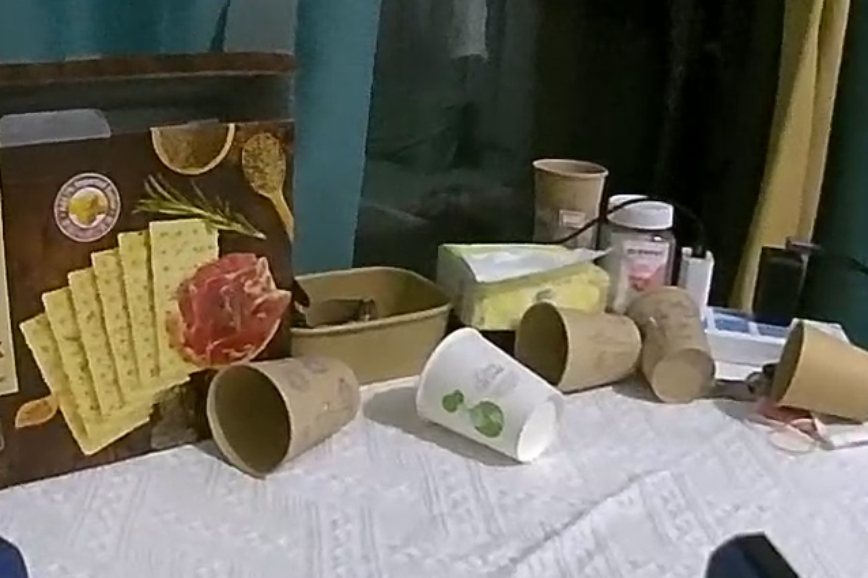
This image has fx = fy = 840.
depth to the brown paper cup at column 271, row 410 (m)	0.549
